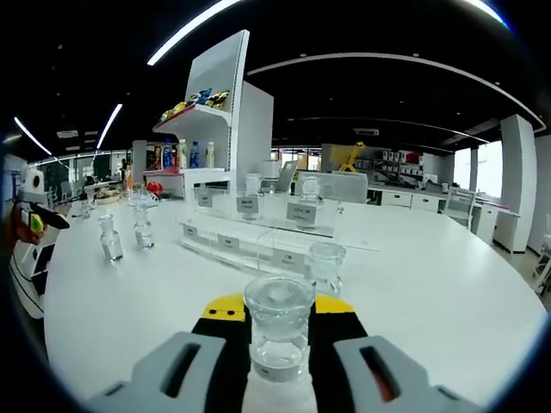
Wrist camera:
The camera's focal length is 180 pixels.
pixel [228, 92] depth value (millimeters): 1028
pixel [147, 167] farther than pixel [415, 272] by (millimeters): 5346
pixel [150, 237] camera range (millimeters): 316
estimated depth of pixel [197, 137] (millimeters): 1179
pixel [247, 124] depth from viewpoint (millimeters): 2894
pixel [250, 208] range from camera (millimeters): 337
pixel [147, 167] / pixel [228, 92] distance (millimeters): 6810
